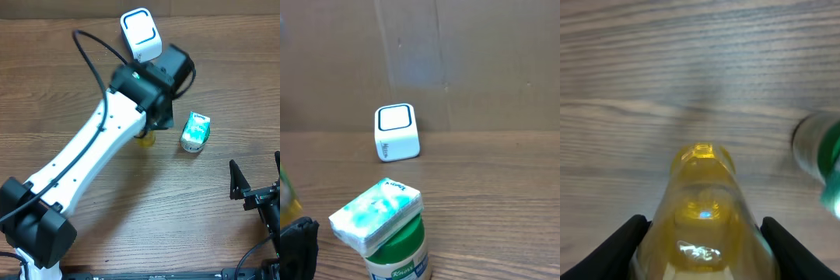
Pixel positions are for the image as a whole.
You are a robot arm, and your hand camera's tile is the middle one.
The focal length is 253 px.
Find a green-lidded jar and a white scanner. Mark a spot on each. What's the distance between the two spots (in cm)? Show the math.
Green-lidded jar: pixel (398, 260), depth ≈ 23.3 cm
White scanner: pixel (395, 133), depth ≈ 52.4 cm
Offset in the image plane ≈ 14.1 cm
Depth offset = 52.4 - 23.3 = 29.1 cm
Total distance = sqrt(offset in the image plane^2 + depth offset^2) = sqrt(14.1^2 + 29.1^2) = 32.3 cm
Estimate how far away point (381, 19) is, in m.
0.58
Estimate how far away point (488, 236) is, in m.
0.33
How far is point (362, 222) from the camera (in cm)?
21.7
